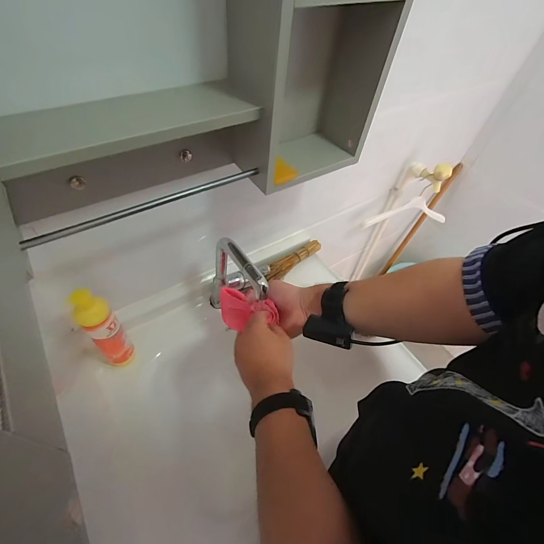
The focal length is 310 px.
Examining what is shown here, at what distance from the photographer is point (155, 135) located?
0.36 m

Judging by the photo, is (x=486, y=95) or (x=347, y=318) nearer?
(x=347, y=318)

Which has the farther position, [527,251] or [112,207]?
[112,207]

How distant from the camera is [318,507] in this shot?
300 mm

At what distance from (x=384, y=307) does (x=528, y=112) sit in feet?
3.67

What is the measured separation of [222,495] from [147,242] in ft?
1.64

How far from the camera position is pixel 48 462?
0.17 metres

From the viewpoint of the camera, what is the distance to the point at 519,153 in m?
1.13

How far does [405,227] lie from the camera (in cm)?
141.5

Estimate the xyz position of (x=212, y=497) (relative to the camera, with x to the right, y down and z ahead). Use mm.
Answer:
(-109, 410, 559)

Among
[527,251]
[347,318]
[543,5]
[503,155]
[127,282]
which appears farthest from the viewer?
[503,155]

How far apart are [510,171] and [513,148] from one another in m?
0.08

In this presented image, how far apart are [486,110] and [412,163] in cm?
39.7

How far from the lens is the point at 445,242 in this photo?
137.7 centimetres

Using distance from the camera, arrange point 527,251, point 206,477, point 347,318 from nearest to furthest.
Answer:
1. point 527,251
2. point 347,318
3. point 206,477

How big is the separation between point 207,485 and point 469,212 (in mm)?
1342

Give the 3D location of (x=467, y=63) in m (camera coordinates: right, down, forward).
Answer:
(0.575, -0.614, 0.917)

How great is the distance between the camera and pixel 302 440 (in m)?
0.36

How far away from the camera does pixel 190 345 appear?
2.413 feet

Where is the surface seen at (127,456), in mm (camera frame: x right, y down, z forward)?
(-268, 340, 569)

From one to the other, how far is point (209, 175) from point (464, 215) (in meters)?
1.18

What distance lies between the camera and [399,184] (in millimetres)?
1035

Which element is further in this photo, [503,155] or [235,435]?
[503,155]
